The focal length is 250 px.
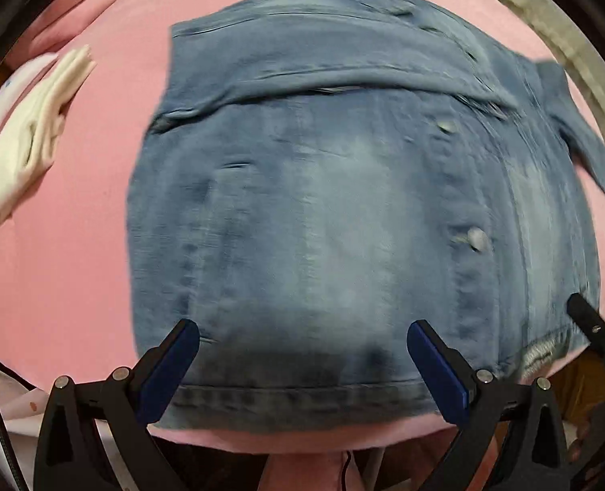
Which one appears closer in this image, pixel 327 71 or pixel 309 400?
pixel 309 400

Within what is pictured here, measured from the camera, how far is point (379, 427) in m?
0.13

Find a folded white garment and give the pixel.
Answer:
[32,140]

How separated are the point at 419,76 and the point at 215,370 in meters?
0.30

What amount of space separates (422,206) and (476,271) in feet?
0.20

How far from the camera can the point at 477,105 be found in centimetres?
17.5

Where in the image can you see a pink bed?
[68, 260]

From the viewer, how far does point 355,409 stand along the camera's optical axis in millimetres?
131

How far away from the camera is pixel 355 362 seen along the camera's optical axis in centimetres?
14.0

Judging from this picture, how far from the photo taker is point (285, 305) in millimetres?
149

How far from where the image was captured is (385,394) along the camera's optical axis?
5.22 inches

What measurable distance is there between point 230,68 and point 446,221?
231 mm

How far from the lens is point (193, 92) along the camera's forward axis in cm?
18.4

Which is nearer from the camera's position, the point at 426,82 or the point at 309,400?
the point at 309,400

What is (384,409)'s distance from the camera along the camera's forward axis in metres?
0.13

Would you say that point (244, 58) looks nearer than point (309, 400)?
No

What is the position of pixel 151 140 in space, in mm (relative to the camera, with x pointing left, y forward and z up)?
(140, 186, 99)

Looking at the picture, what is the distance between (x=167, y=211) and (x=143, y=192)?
0.04 m

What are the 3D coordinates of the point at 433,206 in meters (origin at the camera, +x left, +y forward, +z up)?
(-0.093, 0.159, 0.029)
